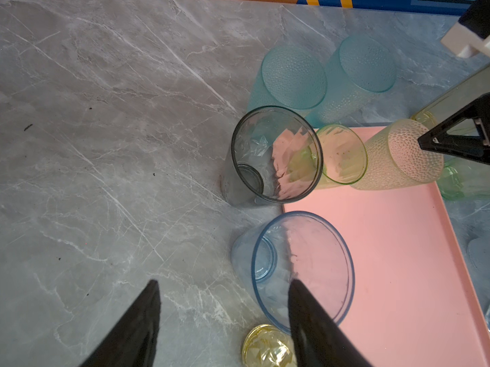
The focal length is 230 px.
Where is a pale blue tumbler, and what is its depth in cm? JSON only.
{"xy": [291, 77], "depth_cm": 25.3}
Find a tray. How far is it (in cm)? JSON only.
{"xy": [415, 323], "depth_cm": 31.1}
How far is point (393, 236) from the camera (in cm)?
34.2
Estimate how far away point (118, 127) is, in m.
0.32
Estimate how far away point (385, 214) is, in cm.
35.0
